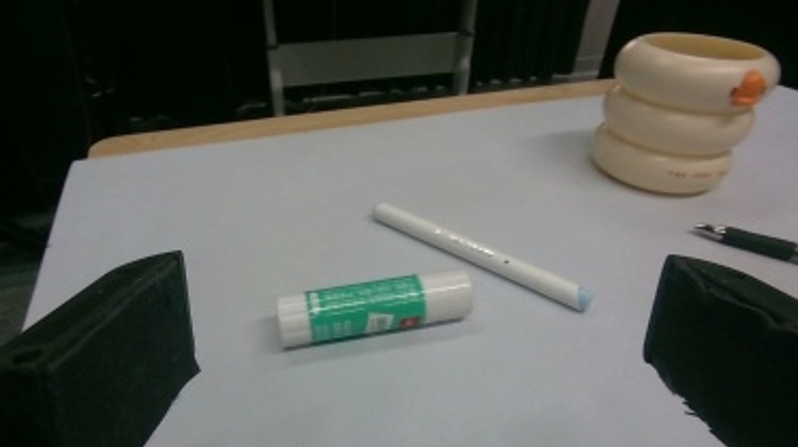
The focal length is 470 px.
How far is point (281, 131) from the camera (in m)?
0.488
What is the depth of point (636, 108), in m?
0.338
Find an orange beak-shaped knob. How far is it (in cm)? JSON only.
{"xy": [747, 93], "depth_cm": 30.0}
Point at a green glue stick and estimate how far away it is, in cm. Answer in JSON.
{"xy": [326, 315], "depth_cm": 22.0}
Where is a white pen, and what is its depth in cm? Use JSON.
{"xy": [542, 281], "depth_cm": 25.8}
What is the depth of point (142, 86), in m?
1.740
